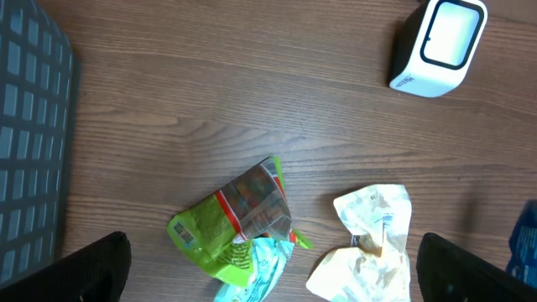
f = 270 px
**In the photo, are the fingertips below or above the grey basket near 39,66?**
below

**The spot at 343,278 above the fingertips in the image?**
no

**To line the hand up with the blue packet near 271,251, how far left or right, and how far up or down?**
right 0.2 cm, down 19.0 cm

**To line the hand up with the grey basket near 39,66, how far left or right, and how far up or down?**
left 23.3 cm, up 3.0 cm

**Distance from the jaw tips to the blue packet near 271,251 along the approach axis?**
18.1 cm

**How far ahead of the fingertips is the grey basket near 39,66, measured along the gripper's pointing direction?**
21.2 cm

